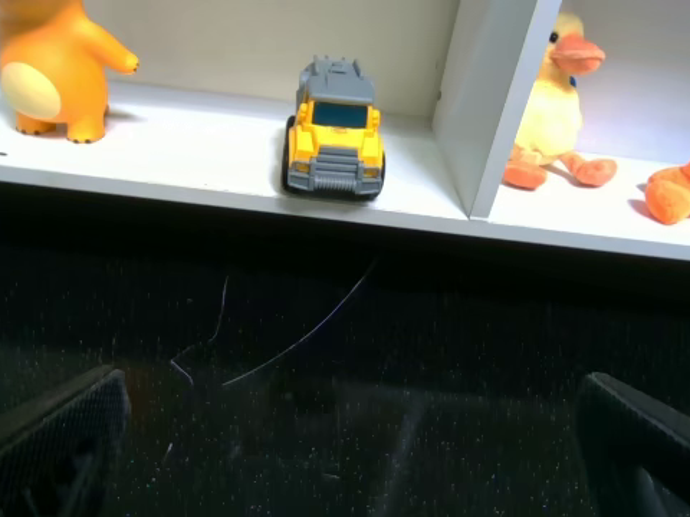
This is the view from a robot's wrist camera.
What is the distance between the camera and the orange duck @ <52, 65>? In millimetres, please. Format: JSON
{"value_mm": 283}

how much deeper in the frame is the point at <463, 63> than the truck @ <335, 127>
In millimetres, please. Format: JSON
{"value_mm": 87}

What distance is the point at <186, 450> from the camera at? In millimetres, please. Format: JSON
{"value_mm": 240}

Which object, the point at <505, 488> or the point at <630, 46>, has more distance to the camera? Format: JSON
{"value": "point at <630, 46>"}

